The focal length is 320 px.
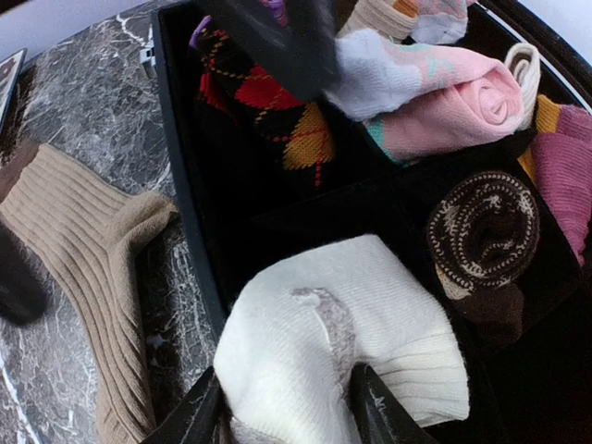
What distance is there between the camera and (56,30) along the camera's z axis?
317 mm

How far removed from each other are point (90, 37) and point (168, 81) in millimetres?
311

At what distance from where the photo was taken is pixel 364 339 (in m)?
0.083

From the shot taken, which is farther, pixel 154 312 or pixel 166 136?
pixel 154 312

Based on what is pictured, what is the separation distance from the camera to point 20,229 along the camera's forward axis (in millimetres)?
184

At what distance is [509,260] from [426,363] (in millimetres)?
41

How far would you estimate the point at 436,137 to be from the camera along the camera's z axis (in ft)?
0.458

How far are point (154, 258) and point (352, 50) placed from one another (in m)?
0.153

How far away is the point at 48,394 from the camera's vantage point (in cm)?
13.7

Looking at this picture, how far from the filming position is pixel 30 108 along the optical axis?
252mm

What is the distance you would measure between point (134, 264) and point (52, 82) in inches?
11.05

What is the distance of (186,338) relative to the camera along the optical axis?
0.513 ft

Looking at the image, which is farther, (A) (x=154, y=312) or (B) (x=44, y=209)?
(B) (x=44, y=209)

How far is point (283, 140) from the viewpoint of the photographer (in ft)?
0.476

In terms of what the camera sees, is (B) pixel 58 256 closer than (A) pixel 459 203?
No

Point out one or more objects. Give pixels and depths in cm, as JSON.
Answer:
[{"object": "argyle sock", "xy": [268, 106], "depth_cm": 13.4}, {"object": "black box", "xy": [190, 231], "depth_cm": 10.0}, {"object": "brown patterned roll", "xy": [481, 231], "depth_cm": 8.7}]

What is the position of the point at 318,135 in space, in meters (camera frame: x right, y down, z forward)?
(0.015, -0.042, 0.148)

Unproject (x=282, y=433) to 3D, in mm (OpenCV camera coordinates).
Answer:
(-1, 48, 61)
